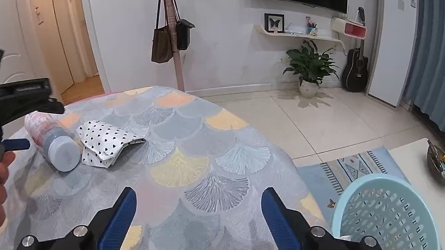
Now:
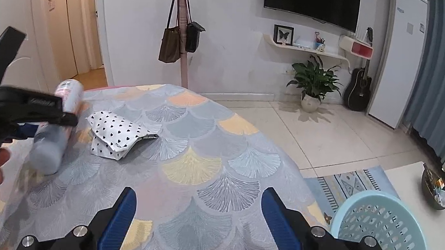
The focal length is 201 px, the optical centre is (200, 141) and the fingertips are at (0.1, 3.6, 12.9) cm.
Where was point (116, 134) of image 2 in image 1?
[103, 143]
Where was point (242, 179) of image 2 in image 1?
[230, 176]
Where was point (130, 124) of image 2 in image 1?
[116, 131]
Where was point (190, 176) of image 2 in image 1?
[178, 178]
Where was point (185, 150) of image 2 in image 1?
[172, 152]
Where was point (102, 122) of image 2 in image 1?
[90, 132]
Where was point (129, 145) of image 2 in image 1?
[115, 152]
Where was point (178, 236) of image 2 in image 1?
[167, 239]
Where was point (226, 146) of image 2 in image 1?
[214, 144]
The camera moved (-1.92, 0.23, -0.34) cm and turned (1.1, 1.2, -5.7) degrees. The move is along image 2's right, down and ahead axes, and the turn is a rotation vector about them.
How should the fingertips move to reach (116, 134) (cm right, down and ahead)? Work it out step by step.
Match in image 1: (103, 143)
Lens distortion: too large to triangulate
Depth ≈ 19.8 cm
Right of the camera ≈ -8.8 cm
Down from the camera ≈ -0.7 cm
From the fingertips = (right, down, depth) − fingertips = (-8.8, -0.7, 19.8) − (0.1, 3.6, 12.9) = (-8.9, -4.3, 6.9) cm
Would closing now pinch that exact spot? no
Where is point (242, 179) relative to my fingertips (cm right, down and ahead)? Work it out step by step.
Match in image 1: (230, 176)
Lens distortion: small
With the camera's turn undone = (230, 176) rotated by (-1.1, -1.2, 5.7) degrees = (222, 182)
Shift in x = 222 − 242 = -20 px
Pixels from centre = 222 − 200 = 22 px
Depth = (focal length × move right − pixels from centre × move ahead) / shift = (201 × (-1.92) − 22 × (-0.34)) / (-20) = (-385.92 − (-7.48)) / (-20) = -378.44 / (-20) = 18.9 cm
Right of the camera = (x − centre x) × depth / focal length = (242 − 200) × 18.9 / 201 = 3.9 cm
Down from the camera = (y − centre y) × depth / focal length = (179 − 141) × 18.9 / 201 = 3.6 cm
From the fingertips = (right, down, depth) − fingertips = (3.9, 3.6, 18.9) − (0.1, 3.6, 12.9) = (3.8, 0.0, 6.0) cm
Would closing now pinch that exact spot? no
